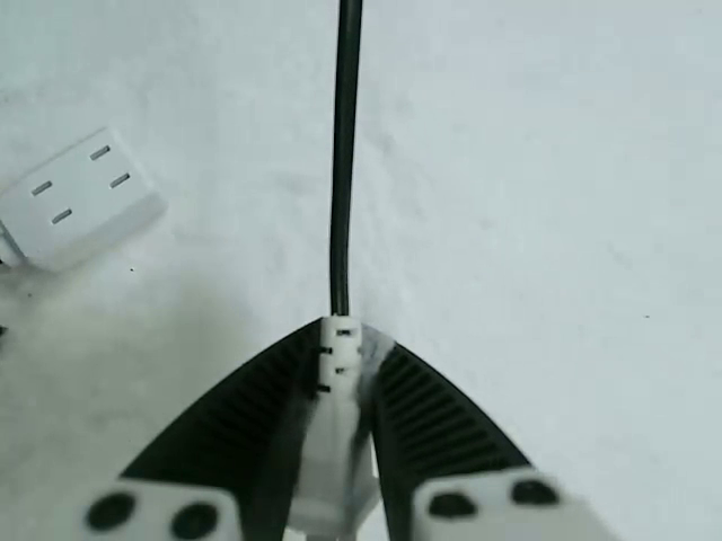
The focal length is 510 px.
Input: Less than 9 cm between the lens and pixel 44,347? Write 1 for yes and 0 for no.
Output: 0
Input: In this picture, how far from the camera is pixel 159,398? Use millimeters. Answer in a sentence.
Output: Pixel 159,398 appears at a camera distance of 179 mm.
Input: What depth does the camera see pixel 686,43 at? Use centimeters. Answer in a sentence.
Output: The depth of pixel 686,43 is 23.7 cm.
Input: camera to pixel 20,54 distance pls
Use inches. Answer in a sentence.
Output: The distance between the lens and pixel 20,54 is 7.9 in.
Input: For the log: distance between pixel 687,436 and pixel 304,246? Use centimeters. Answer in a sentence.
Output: The Euclidean distance from pixel 687,436 to pixel 304,246 measures 16.5 cm.
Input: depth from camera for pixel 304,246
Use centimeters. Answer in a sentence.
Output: The z-distance from the camera to pixel 304,246 is 19.6 cm.
